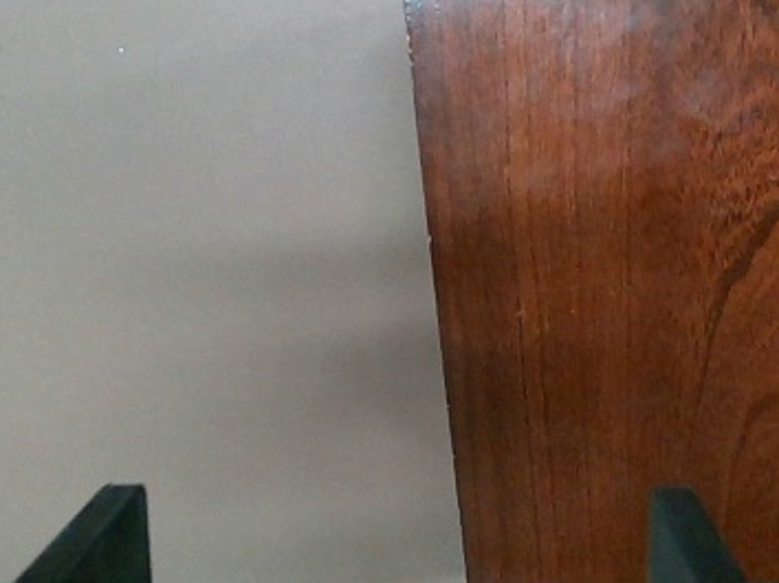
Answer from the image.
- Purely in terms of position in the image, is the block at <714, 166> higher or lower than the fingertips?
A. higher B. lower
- A
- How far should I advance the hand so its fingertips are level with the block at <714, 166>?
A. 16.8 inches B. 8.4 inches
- B
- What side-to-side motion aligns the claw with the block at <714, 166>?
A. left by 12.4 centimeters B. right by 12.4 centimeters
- B
